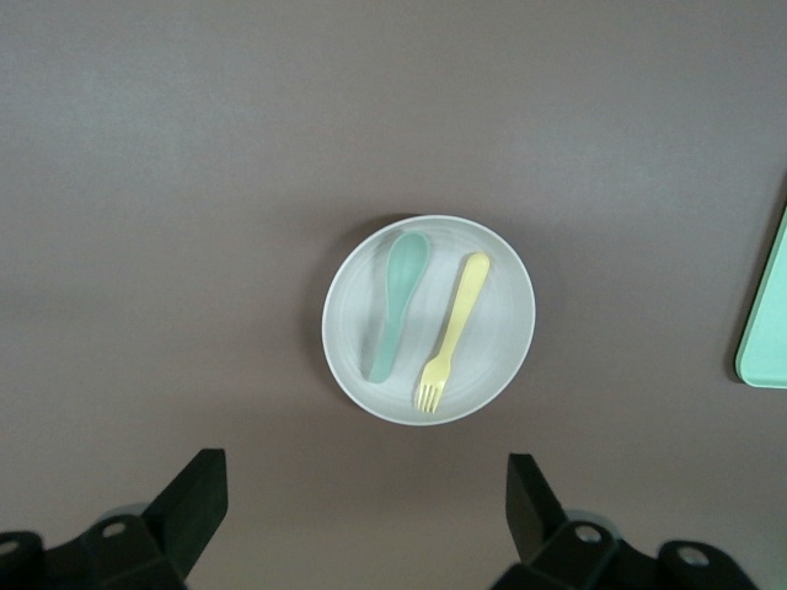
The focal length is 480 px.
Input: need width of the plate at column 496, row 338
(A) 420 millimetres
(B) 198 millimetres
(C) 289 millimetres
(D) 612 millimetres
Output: B
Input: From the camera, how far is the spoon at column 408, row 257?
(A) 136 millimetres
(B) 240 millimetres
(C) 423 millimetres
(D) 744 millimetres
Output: C
